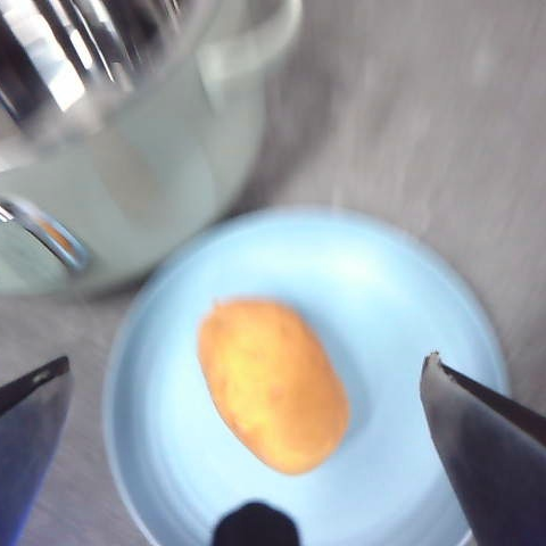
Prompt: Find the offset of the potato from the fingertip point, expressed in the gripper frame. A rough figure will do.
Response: Right by 1cm, then down by 6cm, then forward by 8cm

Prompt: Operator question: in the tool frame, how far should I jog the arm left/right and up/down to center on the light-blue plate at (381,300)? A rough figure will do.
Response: Right by 8cm, then down by 5cm

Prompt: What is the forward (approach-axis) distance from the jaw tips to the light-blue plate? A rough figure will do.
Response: 15cm

